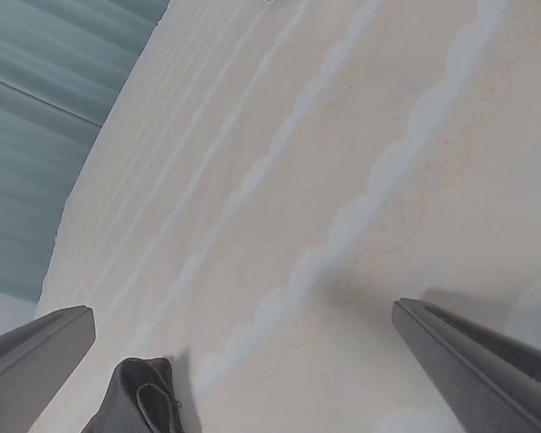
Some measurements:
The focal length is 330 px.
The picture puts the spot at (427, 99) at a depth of 12.3 cm.
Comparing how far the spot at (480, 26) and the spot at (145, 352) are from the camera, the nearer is the spot at (480, 26).
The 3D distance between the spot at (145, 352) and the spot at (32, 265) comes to 226.7 cm.
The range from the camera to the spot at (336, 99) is 16.7 cm.
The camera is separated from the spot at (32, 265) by 193.1 cm.
